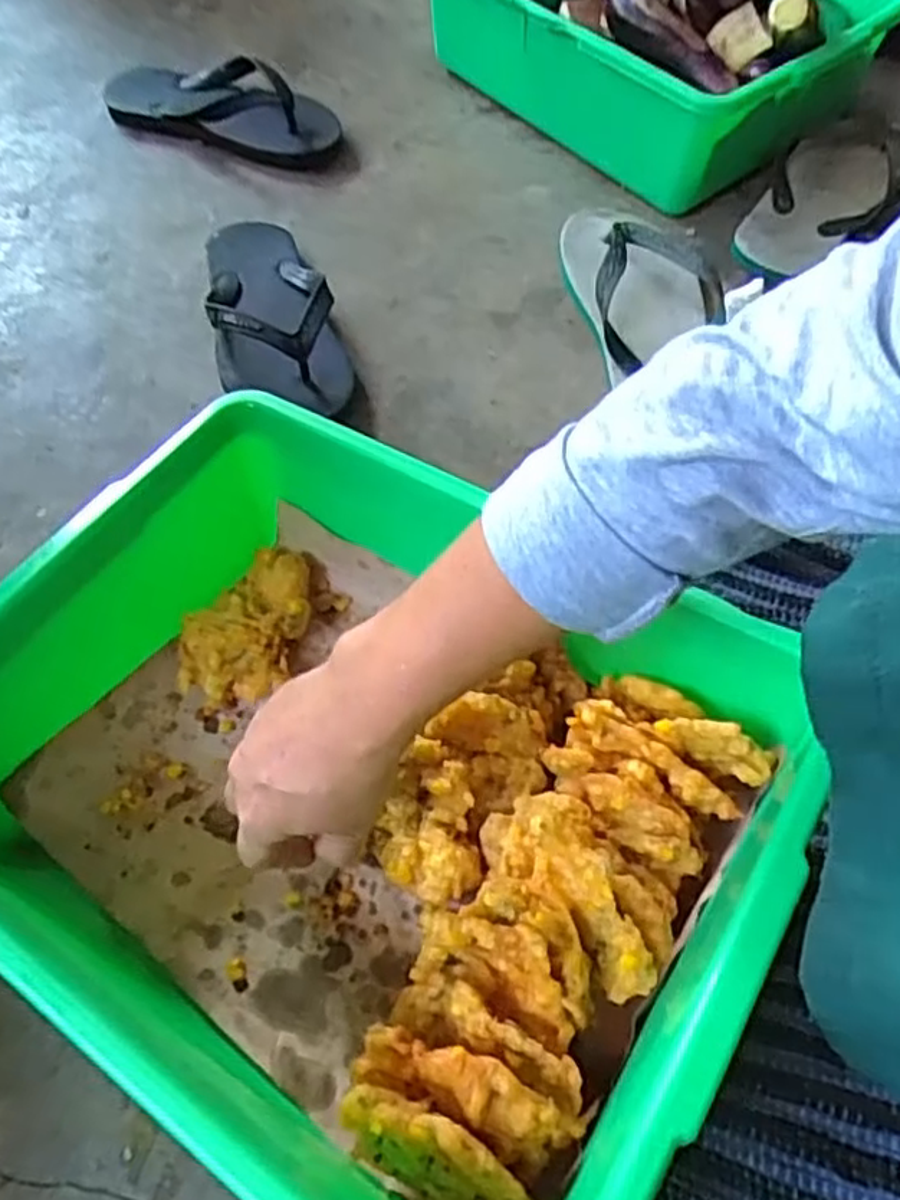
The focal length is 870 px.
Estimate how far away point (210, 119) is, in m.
0.824
